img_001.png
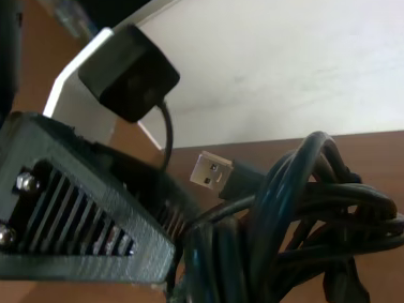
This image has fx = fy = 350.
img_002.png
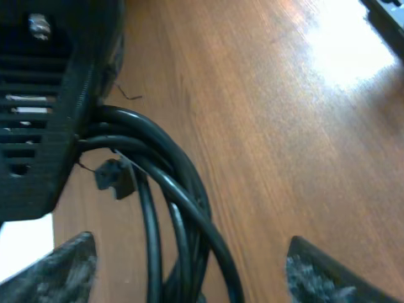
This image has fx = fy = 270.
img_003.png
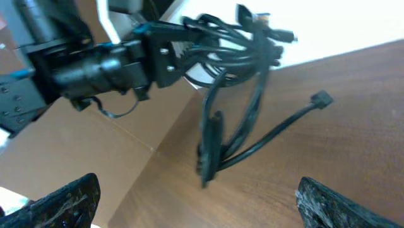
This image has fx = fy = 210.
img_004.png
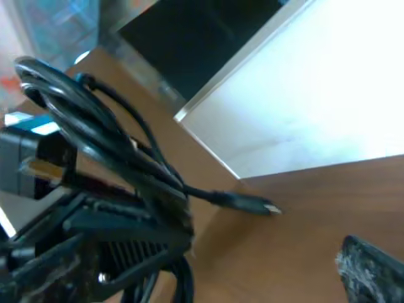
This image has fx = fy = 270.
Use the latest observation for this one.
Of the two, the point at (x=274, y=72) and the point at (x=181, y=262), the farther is the point at (x=274, y=72).
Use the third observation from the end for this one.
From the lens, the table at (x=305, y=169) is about 39.3cm away.
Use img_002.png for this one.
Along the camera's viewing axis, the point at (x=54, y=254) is 7.3cm out.
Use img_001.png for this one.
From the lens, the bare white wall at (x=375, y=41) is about 50.1cm away.
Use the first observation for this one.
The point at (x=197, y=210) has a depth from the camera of 22.7cm.
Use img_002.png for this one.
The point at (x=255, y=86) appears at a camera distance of 46.8cm.
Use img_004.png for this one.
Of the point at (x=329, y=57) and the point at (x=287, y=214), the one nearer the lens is the point at (x=329, y=57).
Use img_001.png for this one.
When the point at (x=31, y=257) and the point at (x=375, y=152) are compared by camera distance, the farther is the point at (x=375, y=152).
